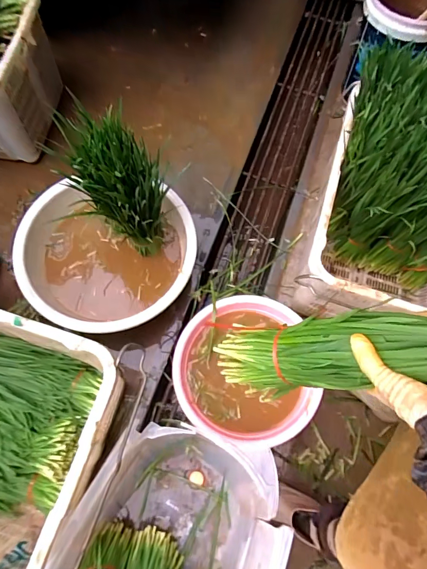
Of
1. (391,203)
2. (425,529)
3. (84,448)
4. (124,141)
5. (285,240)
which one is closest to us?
(425,529)

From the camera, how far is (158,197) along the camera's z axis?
0.832 metres

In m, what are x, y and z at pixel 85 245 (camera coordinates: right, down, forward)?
(-0.387, -0.119, 1.036)

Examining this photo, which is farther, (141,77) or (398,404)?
(141,77)

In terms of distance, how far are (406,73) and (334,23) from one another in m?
1.062

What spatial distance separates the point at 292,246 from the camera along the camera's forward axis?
3.957 feet

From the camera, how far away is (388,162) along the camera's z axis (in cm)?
85.0

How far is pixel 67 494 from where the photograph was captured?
1.984 feet

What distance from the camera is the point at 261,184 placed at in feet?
4.223

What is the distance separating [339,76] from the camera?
4.575 feet

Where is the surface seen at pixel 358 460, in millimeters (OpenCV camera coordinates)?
(403, 487, 950)

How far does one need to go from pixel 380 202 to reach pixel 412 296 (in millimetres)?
405

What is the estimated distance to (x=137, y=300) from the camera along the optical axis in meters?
1.051

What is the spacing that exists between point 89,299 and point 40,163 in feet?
1.864

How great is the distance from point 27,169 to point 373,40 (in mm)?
1261

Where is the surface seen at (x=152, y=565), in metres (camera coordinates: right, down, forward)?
(-0.142, 0.651, 0.793)

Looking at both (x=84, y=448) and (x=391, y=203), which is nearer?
(x=84, y=448)

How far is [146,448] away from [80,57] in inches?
55.98

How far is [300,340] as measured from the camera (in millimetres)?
472

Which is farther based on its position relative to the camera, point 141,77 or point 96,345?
point 141,77

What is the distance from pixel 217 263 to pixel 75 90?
0.916 metres

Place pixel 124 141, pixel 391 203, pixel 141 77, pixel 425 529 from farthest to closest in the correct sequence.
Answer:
pixel 141 77, pixel 391 203, pixel 124 141, pixel 425 529

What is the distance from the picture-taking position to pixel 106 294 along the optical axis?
1.023 metres
